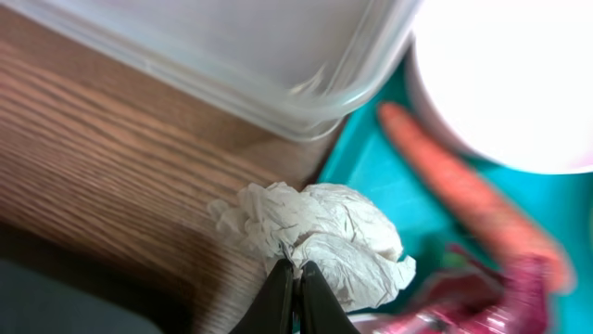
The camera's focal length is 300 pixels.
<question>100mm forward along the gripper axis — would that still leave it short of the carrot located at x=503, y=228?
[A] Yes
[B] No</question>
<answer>[B]</answer>
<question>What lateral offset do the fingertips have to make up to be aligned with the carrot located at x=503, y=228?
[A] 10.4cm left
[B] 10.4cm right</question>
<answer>[B]</answer>
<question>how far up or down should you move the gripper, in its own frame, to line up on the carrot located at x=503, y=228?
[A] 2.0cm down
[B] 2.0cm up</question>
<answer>[A]</answer>
